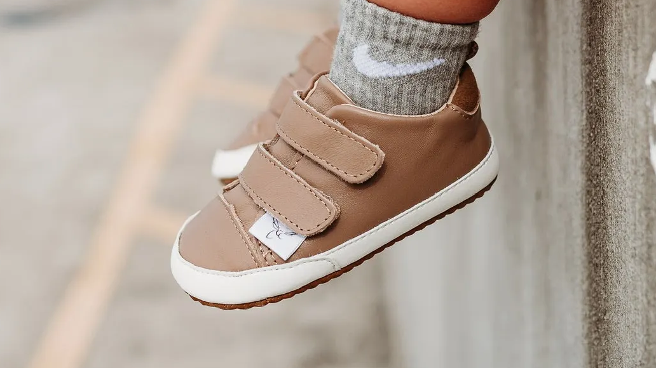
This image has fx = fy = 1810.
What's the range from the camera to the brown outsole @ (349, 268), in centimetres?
Looks like 68.5 centimetres.
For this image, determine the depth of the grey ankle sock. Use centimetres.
Roughly 67.5 centimetres from the viewpoint.
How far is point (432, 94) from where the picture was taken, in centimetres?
Close to 68.4 centimetres.
